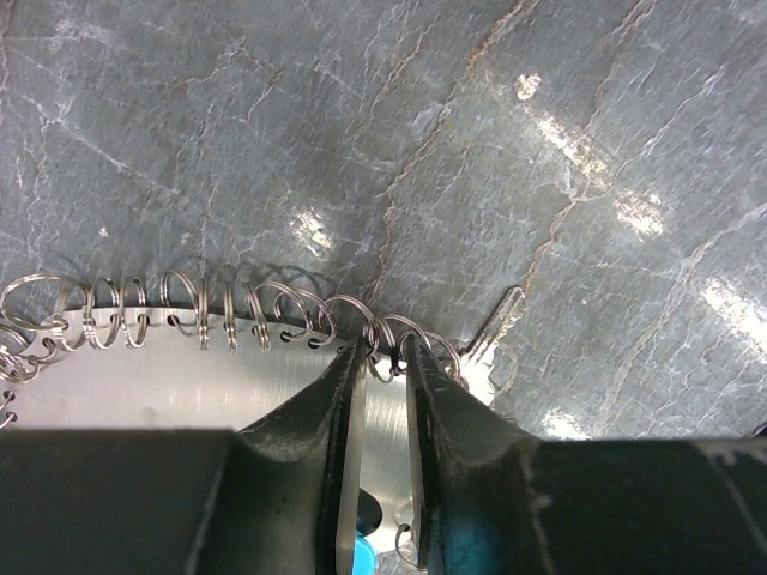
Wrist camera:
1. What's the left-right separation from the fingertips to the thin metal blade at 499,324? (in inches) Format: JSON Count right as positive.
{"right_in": 1.5}
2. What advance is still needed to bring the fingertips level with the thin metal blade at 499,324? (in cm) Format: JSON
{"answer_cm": 1.0}
